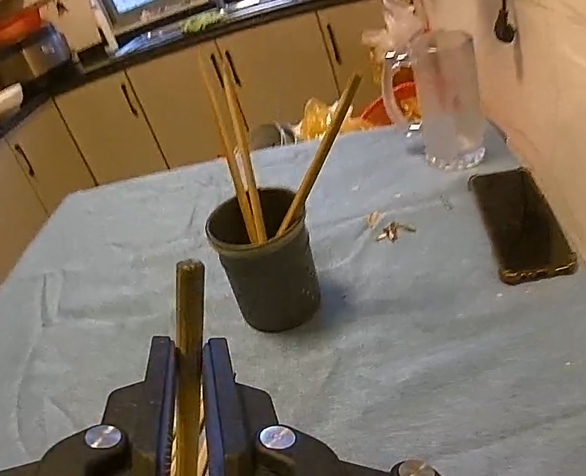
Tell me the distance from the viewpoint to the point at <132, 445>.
approximately 0.075 meters
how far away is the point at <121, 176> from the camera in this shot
approximately 1.803 meters
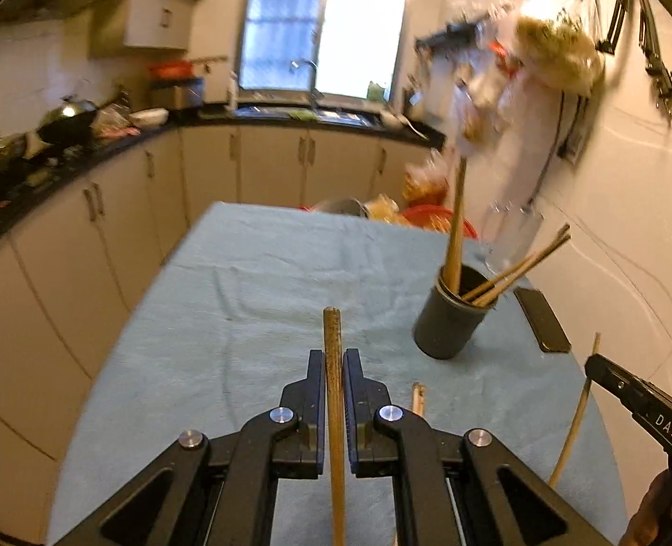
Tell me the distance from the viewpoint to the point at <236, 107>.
approximately 1.510 meters
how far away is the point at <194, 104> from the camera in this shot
approximately 1.273 meters
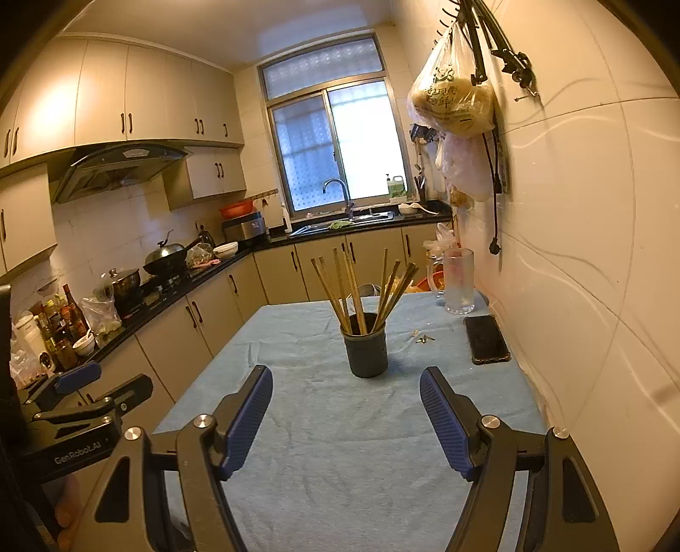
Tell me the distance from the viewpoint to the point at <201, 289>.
approximately 1.319 meters
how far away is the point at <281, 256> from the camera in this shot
approximately 1.825 meters
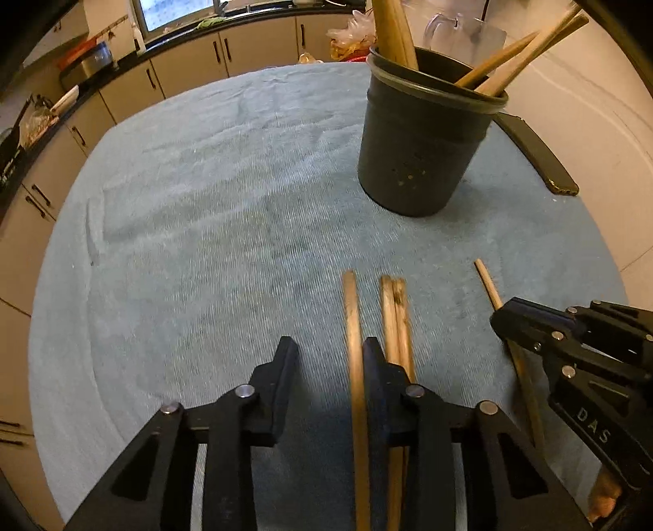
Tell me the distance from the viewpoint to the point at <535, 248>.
approximately 0.156 meters
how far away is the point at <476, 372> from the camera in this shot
approximately 0.119 meters
